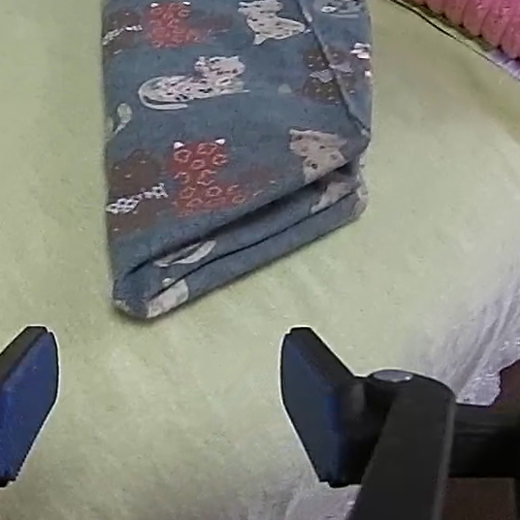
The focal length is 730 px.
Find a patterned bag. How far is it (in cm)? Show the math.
Pixel: (236, 22)
Edges: (105, 94), (371, 88)
Apparent span = sqrt((371 - 105)**2 + (94 - 88)**2) = 266 px
Physical span ~ 13.8 cm
Depth = focal length * physical span / apparent span = 730 * 13.8 / 266 = 37.9 cm
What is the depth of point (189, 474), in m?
0.262
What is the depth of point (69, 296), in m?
0.306
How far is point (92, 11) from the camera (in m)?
0.485
